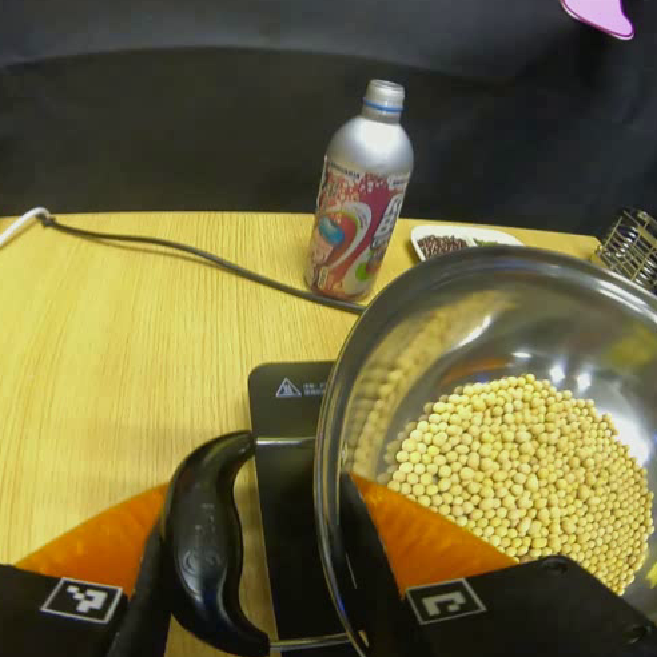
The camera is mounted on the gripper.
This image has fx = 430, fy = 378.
[request] what is distance of the steel pot to the camera
[reply] 19.9 centimeters
[request] What is the direct line distance between the steel pot near column 628, row 353 and the black induction cooktop near column 287, row 395?
[reply] 21.5 centimeters
[request] Estimate the drink bottle's real width, not how big it looks in the image.
[reply] 5.9 centimeters
